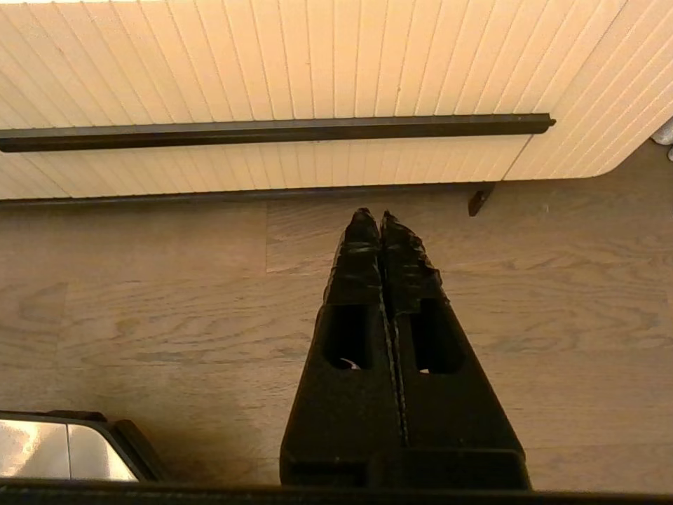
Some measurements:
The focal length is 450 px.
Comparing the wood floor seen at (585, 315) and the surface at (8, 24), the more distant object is the wood floor seen at (585, 315).
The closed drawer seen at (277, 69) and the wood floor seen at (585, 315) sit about 22.3 inches from each other.
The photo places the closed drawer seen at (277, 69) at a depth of 15.6 inches.
